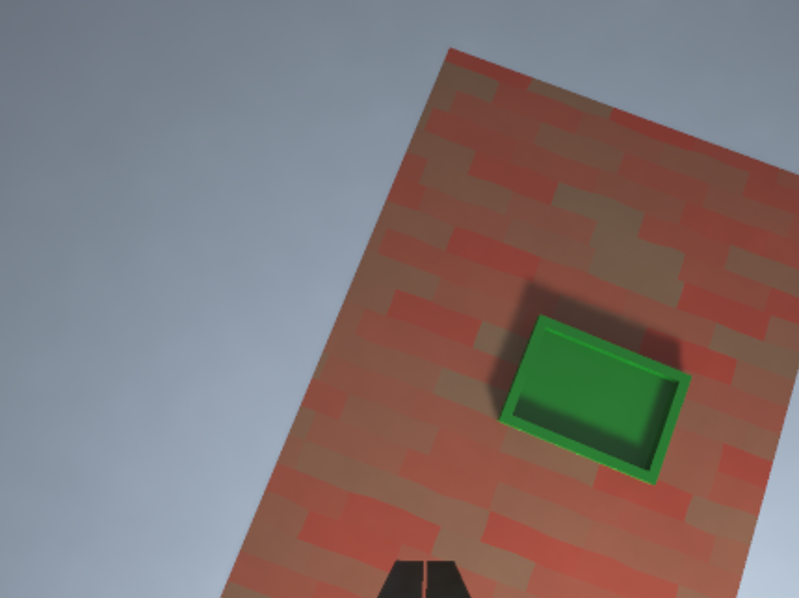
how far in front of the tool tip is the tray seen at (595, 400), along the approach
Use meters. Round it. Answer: 0.23 meters
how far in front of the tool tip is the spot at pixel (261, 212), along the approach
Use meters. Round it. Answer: 0.26 meters
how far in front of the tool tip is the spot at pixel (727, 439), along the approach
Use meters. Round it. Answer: 0.23 meters
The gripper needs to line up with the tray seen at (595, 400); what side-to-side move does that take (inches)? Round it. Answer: 4 inches right
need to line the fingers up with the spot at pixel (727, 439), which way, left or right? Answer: right
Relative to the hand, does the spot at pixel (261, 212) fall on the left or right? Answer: left
